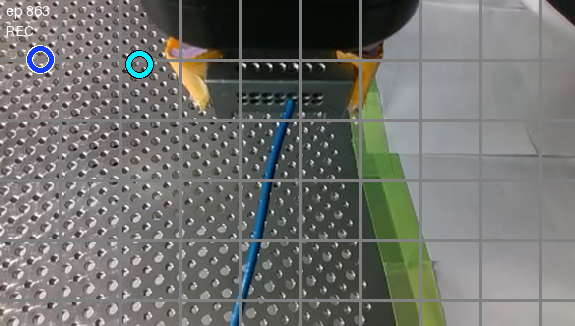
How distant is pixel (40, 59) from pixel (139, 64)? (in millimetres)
Approximately 105 mm.

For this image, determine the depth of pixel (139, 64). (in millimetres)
Approximately 469 mm.

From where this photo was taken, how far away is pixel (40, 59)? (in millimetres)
Approximately 453 mm.

